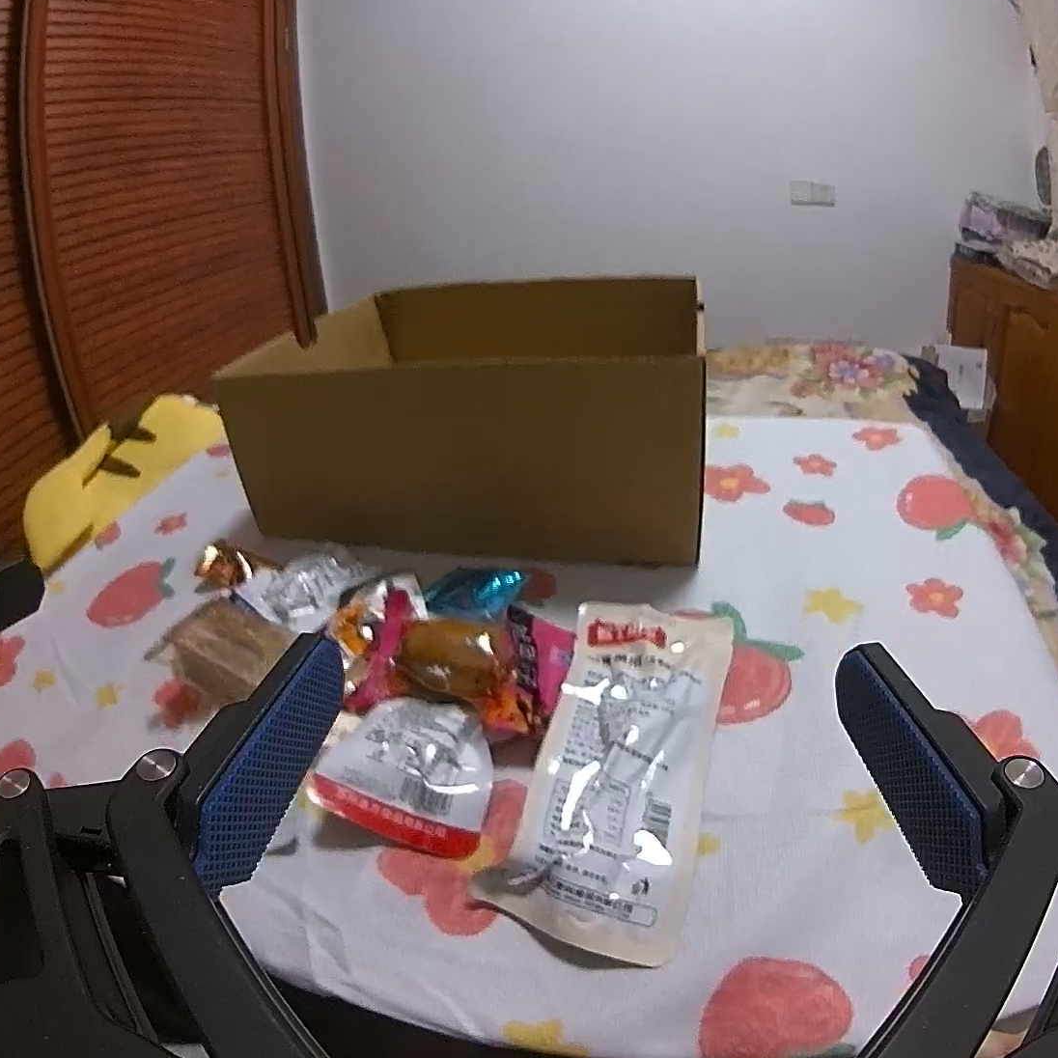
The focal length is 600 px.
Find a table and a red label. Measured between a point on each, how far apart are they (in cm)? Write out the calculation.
Table: pixel (849, 584), depth ≈ 30.1 cm
Red label: pixel (627, 633), depth ≈ 27.2 cm
Difference in the image plane ≈ 12.5 cm
Depth difference = 30.1 - 27.2 = 2.9 cm
Distance = sqrt(difference in the image plane^2 + depth difference^2) = sqrt(12.5^2 + 2.9^2) = 12.8 cm
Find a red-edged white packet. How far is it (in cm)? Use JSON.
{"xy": [409, 758], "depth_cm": 19.7}
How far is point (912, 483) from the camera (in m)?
0.389
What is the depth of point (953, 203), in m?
1.792
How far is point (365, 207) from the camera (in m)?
2.095
